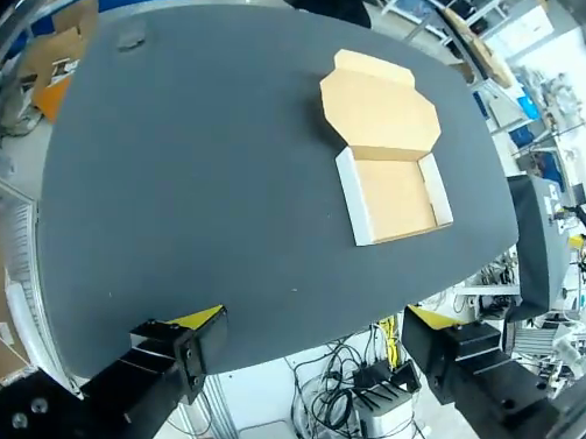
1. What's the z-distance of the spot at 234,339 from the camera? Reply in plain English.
Close to 0.273 metres.
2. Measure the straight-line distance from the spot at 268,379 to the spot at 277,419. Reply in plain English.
About 0.226 metres, straight-line.
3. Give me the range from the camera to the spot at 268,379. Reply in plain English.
Estimated at 0.866 metres.
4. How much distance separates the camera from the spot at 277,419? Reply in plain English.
I'd estimate 0.817 metres.
